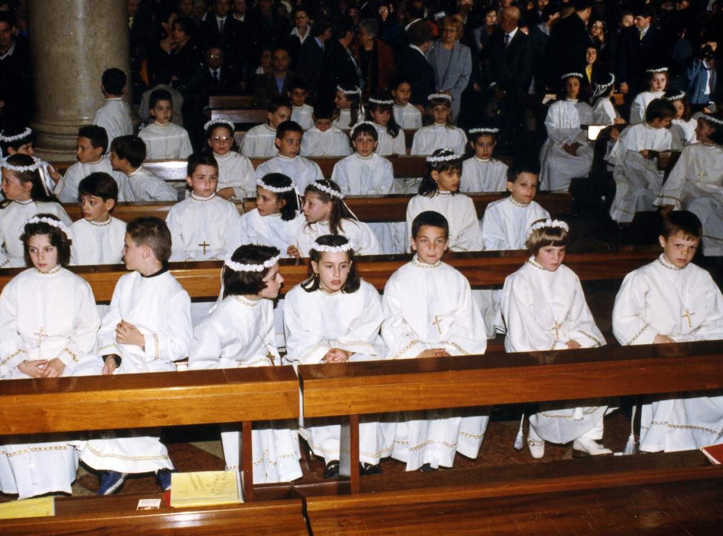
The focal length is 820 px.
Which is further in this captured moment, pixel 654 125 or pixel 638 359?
pixel 654 125

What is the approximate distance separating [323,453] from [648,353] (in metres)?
1.66

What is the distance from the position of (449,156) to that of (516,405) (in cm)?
186

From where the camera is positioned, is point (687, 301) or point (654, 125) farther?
point (654, 125)

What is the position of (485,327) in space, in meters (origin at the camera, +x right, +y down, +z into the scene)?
(0.88, 0.42, 5.81)

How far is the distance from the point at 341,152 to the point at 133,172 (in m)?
2.73

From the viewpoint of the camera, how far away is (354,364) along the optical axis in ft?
10.6

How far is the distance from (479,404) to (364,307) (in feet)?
3.93

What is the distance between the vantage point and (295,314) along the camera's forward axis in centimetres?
422

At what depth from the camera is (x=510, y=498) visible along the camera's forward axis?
125 inches

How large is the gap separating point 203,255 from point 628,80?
23.7 ft

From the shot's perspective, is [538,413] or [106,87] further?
[106,87]

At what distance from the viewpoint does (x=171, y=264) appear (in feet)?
15.1

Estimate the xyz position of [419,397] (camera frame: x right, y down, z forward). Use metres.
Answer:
(0.22, 0.50, 3.16)

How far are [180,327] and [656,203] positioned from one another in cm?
521

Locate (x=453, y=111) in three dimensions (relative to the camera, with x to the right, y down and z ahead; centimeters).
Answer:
(115, -195, 1023)

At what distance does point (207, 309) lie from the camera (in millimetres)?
5682

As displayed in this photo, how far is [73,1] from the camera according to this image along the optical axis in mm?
6889

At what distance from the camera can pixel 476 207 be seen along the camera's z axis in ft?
20.6

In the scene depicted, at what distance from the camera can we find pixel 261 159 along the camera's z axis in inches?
290

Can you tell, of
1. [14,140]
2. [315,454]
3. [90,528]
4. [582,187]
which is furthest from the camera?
[582,187]

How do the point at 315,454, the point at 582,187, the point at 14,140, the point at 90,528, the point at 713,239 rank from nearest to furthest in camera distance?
1. the point at 90,528
2. the point at 315,454
3. the point at 14,140
4. the point at 713,239
5. the point at 582,187

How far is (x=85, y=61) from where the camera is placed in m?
7.10
